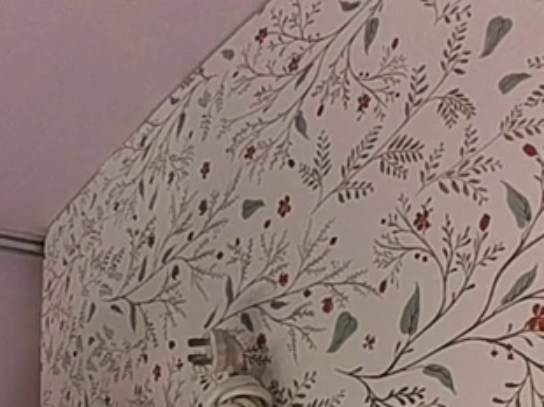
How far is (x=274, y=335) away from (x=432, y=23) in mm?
265

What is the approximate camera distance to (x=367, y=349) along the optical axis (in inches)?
15.15

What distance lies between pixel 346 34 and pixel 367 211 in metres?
0.159

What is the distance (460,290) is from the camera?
34.1 centimetres

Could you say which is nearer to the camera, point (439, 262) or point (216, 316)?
point (439, 262)

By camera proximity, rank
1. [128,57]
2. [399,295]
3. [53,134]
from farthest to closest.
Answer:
1. [53,134]
2. [128,57]
3. [399,295]

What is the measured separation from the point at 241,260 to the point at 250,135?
0.118 metres

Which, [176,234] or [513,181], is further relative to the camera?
[176,234]

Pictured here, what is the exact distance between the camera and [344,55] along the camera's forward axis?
0.476 m

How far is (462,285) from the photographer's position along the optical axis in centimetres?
34.0

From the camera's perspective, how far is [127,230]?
28.46 inches

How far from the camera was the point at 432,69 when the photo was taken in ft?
1.309

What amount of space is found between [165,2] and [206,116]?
0.422 ft

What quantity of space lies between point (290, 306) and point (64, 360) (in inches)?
19.70

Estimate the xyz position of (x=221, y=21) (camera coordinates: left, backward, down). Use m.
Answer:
(0.052, -0.614, -0.192)

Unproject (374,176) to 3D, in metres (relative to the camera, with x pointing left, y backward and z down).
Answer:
(-0.072, -0.419, -0.020)

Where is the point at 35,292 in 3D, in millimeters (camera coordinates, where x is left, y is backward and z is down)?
(417, -995, 148)

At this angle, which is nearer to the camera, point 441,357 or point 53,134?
point 441,357

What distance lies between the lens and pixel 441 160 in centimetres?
37.6

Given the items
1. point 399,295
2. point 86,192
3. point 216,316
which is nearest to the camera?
point 399,295

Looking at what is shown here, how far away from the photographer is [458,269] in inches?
13.61

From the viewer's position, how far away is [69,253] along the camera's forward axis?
880 millimetres

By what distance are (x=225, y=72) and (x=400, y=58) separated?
0.243 metres
